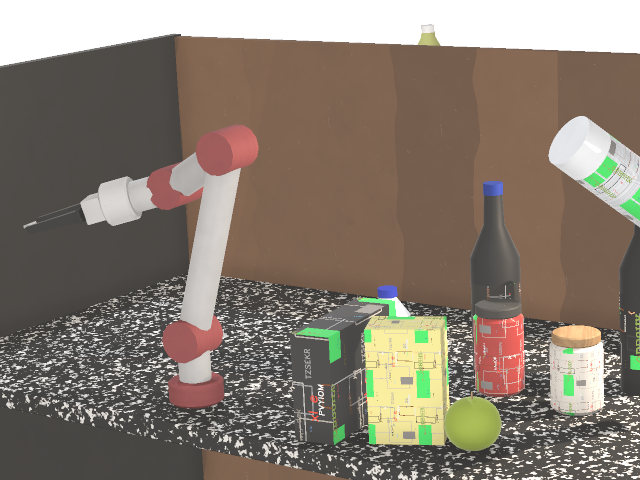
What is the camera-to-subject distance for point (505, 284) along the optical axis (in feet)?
9.056

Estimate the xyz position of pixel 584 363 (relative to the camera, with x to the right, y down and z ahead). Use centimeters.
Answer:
(37.4, 17.5, 259.6)

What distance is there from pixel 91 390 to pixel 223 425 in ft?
0.963

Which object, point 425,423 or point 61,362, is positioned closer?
point 425,423

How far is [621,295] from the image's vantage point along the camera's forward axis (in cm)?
268.3

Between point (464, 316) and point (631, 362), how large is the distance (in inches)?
20.48

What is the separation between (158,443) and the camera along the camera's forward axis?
3543mm

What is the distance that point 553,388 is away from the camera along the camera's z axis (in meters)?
2.629

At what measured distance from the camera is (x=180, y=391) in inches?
107.56

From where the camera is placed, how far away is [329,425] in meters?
2.542

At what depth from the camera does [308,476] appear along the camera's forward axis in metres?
3.502

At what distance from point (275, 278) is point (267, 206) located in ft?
0.452

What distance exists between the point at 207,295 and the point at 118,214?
21.2 centimetres

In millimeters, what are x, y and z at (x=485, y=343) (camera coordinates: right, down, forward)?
(244, 152, 2702)

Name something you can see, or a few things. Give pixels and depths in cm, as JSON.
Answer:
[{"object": "box", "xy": [407, 379], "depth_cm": 251.1}]

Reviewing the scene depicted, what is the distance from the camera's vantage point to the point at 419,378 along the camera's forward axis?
250.7 centimetres

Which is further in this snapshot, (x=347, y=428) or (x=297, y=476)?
(x=297, y=476)

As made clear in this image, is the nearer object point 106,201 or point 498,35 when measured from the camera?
point 106,201
